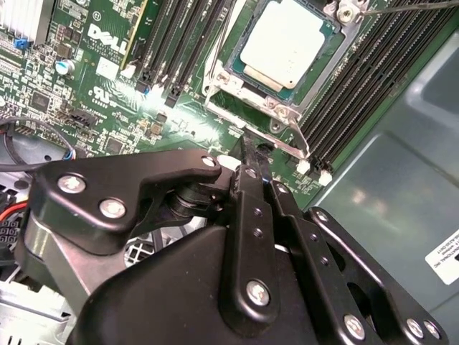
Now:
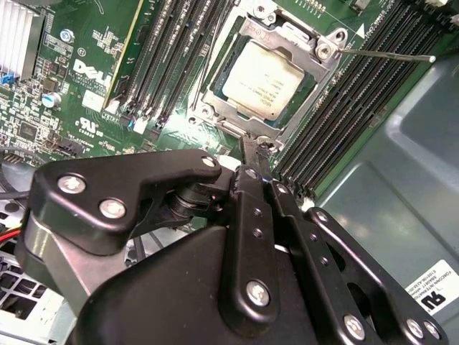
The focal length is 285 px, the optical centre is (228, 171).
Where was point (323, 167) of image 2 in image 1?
[341, 140]
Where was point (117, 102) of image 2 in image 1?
[134, 67]
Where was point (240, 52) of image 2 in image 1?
[260, 15]
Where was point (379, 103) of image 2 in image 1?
[399, 71]
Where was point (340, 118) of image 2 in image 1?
[359, 87]
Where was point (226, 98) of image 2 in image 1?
[244, 65]
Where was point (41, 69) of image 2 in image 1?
[55, 34]
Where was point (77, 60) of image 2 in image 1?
[92, 25]
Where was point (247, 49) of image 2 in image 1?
[267, 11]
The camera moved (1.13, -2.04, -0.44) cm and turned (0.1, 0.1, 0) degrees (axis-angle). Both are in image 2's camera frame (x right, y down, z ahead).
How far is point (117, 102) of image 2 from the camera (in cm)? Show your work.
In image 1: (134, 67)
Lens distortion: small
Without the rotation = (134, 67) rotated by (-0.1, -0.1, 0) degrees = (134, 68)
Disparity in y = 68 − 102 = -34 px
Pixels from centre = 68 − 171 = -103 px
Depth = (focal length × move down − pixels from centre × move ahead) ÷ disparity = (285 × (-2.04) − (-103) × (-0.44)) ÷ (-34) = (-581.4 − 45.32) ÷ (-34) = -626.72 ÷ (-34) = 18.4 cm
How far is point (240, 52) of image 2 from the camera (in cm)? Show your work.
In image 1: (260, 15)
Lens distortion: small
Without the rotation = (260, 15) rotated by (-0.1, -0.1, 0) degrees = (259, 16)
Disparity in y = 16 − 52 = -36 px
Pixels from centre = 16 − 171 = -155 px
Depth = (focal length × move down − pixels from centre × move ahead) ÷ disparity = (285 × (-2.04) − (-155) × (-0.44)) ÷ (-36) = (-581.4 − 68.2) ÷ (-36) = -649.6 ÷ (-36) = 18.0 cm
